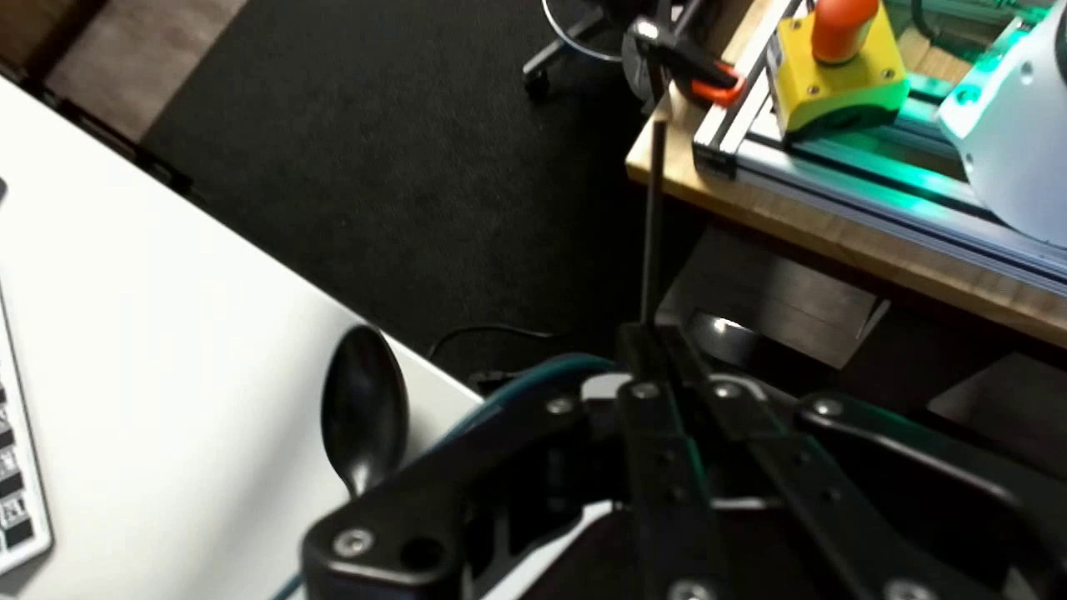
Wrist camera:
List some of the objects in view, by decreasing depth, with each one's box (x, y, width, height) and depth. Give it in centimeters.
1. black orange clamp: [629, 17, 116, 90]; 50.3 cm
2. white keyboard: [0, 289, 52, 285]; 45.3 cm
3. black spoon: [321, 325, 88, 173]; 36.7 cm

